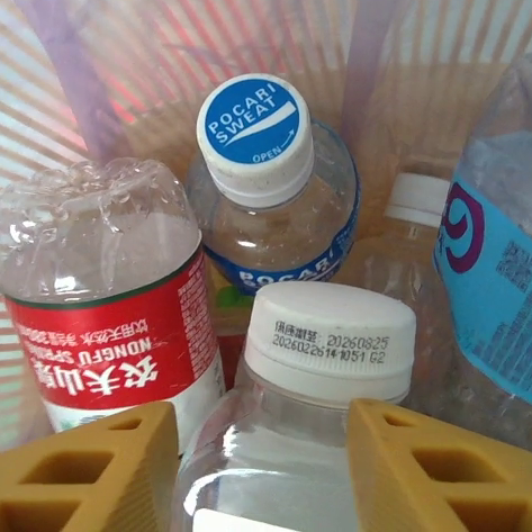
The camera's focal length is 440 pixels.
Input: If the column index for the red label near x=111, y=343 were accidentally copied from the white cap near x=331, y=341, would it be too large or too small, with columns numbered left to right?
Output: too large
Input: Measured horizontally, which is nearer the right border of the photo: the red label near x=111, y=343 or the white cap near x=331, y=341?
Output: the white cap
